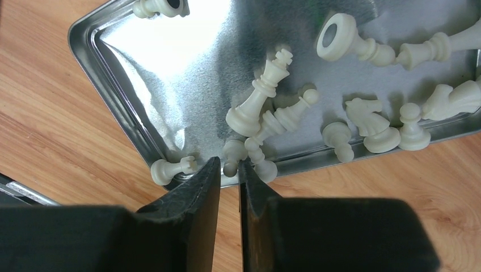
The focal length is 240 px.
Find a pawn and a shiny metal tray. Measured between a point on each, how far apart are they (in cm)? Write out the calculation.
Pawn: at (414, 135), depth ~ 12.2 cm
Shiny metal tray: at (171, 67), depth ~ 13.6 cm
Difference across the image ~ 13.3 cm
Depth difference = 13.6 - 12.2 = 1.4 cm
Total distance = sqrt(difference across the image**2 + depth difference**2) = sqrt(13.3**2 + 1.4**2) = 13.4 cm
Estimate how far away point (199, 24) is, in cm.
12.2
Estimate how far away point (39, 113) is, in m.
0.167
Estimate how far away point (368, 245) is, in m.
0.030
